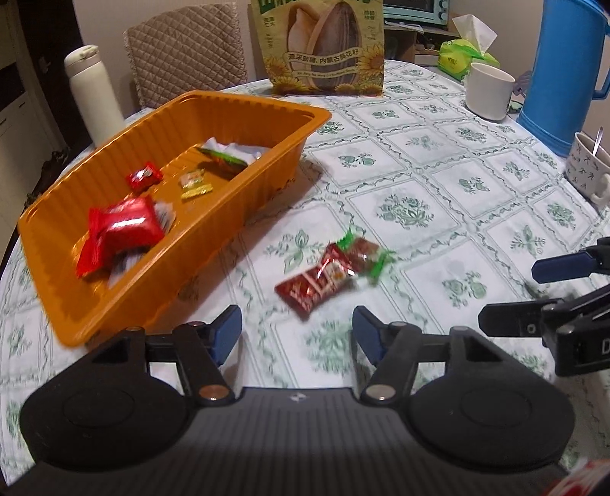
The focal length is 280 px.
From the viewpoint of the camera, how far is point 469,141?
1.034 ft

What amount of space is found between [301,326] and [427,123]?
33.3 cm

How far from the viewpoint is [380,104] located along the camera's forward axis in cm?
38.8

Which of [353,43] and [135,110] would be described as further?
[135,110]

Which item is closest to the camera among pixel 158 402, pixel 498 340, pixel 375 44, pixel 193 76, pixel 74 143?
pixel 158 402

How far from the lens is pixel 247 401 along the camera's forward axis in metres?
0.06

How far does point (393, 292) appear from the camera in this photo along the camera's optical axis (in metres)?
0.19

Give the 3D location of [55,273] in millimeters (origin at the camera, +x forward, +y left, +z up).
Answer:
(174, 204, -27)

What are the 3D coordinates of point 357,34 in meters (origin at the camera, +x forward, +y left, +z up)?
(0.332, -0.087, 0.305)

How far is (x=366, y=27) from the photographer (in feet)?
1.05

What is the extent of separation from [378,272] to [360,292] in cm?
1.9

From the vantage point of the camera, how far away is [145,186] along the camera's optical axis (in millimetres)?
282

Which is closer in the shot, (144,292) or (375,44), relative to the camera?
(144,292)

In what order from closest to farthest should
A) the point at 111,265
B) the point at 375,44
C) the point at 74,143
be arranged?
the point at 111,265, the point at 375,44, the point at 74,143

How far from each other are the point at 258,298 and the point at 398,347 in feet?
0.42

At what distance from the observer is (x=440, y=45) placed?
0.97 meters

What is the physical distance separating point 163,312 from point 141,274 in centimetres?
6.9

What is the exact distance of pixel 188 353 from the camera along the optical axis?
7.7cm

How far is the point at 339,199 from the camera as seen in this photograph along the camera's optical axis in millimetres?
252

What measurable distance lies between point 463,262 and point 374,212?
88 mm

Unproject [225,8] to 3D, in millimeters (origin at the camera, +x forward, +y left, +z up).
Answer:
(739, 260, 836)

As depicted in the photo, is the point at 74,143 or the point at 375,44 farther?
the point at 74,143

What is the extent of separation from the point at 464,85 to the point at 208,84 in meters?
0.88
